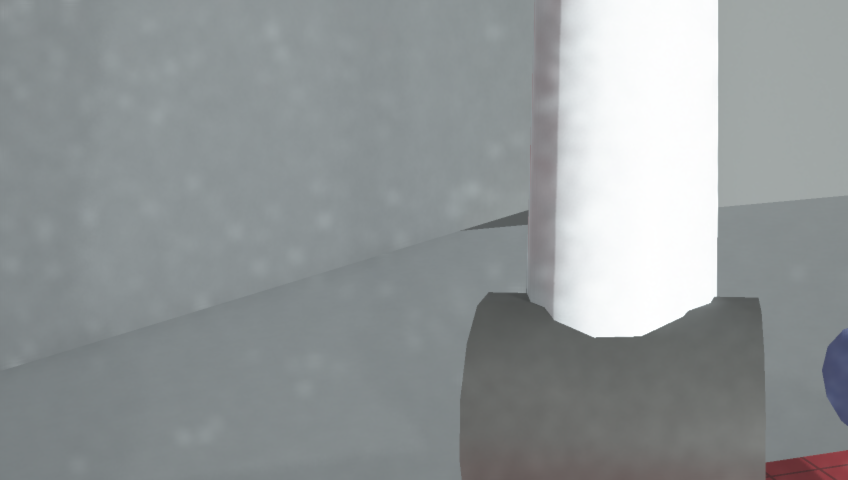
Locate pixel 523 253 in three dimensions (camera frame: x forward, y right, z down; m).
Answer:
(4.332, 0.435, 0.059)

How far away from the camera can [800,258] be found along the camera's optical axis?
3.982 meters

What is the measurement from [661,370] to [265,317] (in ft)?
10.808

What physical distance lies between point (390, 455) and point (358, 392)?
44.3 centimetres

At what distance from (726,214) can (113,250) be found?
3060 millimetres

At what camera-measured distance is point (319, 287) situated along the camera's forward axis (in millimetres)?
3907

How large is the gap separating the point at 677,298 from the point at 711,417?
3.9 centimetres

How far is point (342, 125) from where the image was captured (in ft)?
13.723

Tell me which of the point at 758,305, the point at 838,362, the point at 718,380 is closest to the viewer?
the point at 718,380

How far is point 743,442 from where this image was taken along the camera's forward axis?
273 millimetres

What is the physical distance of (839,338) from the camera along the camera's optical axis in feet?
1.647

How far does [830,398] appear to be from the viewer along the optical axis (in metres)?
0.512

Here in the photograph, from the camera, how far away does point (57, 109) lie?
3133mm

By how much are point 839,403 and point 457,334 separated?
2694 millimetres

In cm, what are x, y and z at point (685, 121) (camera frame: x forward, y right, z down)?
(30.5, 8.0, -3.6)

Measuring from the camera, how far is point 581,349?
0.293m

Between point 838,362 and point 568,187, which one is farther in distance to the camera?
point 838,362

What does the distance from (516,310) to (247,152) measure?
3.552 metres

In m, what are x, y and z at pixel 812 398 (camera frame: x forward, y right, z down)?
(2.495, 0.978, 0.399)

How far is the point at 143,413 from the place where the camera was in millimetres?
2628

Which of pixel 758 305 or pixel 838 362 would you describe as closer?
pixel 758 305

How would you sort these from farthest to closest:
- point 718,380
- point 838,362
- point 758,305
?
point 838,362
point 758,305
point 718,380

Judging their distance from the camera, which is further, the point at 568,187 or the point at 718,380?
the point at 568,187
